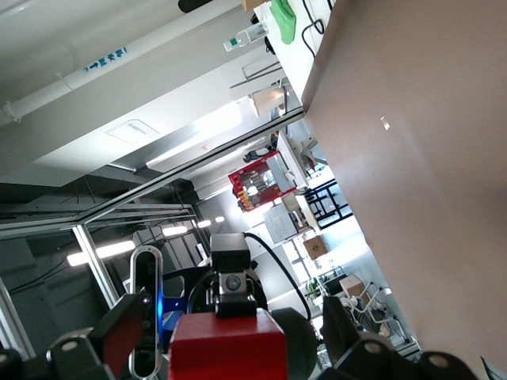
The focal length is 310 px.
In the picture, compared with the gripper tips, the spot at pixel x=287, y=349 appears lower.
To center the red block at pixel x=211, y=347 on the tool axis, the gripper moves 1.2 cm left and 2.2 cm down.
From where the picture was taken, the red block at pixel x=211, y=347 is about 16.0 cm away.
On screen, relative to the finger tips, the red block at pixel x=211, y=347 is lower.
